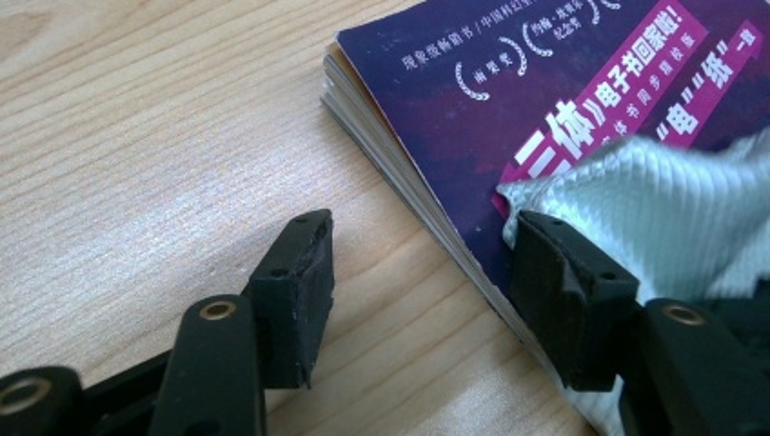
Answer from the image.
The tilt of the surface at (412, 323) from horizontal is 0°.
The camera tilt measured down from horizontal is 70°.
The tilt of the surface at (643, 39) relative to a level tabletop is 3°.
